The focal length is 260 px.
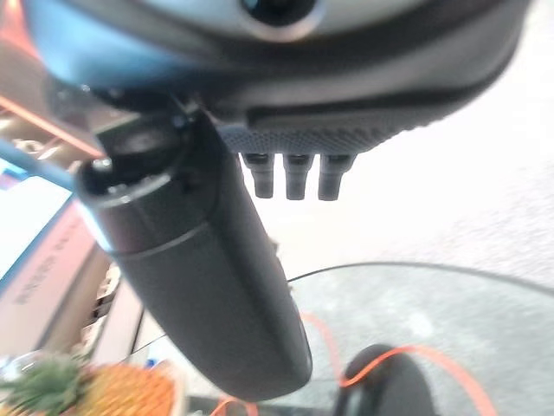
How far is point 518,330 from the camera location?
413 millimetres

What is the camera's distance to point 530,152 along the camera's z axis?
1.711 ft

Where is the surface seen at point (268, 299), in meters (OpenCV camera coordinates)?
(-0.002, 0.025, 0.078)

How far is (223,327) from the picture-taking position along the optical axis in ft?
0.245

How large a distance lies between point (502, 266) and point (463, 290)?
7.8 cm

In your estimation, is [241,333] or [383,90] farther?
[241,333]

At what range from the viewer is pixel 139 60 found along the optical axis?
0.046 metres

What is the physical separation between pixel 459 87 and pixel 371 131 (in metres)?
0.018

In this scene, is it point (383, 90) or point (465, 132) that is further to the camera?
point (465, 132)

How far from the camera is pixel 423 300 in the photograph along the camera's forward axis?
544 millimetres

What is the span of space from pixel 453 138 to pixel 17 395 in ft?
3.138

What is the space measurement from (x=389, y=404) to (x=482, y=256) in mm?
419

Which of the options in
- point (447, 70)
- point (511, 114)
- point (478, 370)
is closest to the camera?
point (447, 70)

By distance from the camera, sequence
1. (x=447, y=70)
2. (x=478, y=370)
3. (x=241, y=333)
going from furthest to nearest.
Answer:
(x=478, y=370)
(x=241, y=333)
(x=447, y=70)

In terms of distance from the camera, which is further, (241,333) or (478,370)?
(478,370)

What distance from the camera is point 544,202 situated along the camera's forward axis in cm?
46.4

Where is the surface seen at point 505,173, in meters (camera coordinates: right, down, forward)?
(0.479, -0.086, 0.541)

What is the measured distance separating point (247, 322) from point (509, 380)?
53.6cm

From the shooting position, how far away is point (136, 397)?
0.362m

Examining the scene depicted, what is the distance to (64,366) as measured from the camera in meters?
0.347

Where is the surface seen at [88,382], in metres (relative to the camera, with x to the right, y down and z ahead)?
(-0.249, 0.223, 0.346)

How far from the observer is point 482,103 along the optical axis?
660 millimetres
